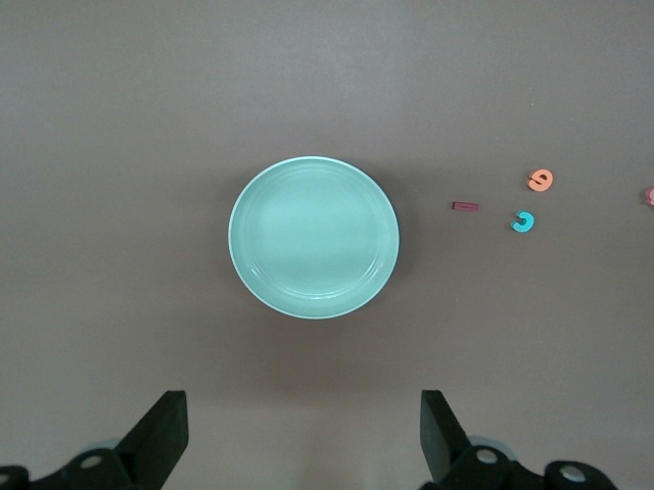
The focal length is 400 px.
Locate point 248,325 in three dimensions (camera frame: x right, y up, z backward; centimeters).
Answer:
(-10.7, -10.0, -52.1)

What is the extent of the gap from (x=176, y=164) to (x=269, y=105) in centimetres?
12.8

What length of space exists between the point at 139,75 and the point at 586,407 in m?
0.71

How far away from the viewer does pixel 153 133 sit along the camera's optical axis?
1.461 feet

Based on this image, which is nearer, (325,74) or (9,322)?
(325,74)

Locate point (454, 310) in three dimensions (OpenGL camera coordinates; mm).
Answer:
(160, -79, -510)

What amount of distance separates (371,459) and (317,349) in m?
0.21

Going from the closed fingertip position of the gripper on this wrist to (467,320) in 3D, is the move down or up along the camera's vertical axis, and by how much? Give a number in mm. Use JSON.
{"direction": "down", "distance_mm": 30}

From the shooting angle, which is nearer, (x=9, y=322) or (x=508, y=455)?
(x=9, y=322)

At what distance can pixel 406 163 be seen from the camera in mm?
452

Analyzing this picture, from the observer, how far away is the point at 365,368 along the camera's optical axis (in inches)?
21.24

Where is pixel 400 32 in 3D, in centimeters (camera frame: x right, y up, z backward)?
(7.3, 22.7, -41.0)

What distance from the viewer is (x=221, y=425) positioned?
573 millimetres

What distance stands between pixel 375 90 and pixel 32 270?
479 millimetres

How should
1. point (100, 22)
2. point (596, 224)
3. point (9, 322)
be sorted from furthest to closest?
point (9, 322) > point (596, 224) > point (100, 22)

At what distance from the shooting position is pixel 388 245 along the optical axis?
46.3 cm

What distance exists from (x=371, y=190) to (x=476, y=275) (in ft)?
0.58

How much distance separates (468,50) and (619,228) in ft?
0.92

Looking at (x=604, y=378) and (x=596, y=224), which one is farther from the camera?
(x=604, y=378)

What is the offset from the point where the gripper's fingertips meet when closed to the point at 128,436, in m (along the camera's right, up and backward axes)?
(-0.050, 0.007, 0.048)

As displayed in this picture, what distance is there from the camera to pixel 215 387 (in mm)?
552

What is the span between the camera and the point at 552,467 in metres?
0.10

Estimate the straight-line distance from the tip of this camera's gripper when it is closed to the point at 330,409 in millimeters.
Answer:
431

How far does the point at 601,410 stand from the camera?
555mm

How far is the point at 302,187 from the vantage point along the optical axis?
1.502ft

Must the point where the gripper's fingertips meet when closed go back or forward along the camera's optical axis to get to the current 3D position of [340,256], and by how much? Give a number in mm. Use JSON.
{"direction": "forward", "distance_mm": 319}

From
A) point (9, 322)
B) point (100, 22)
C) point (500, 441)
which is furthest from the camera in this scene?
point (500, 441)
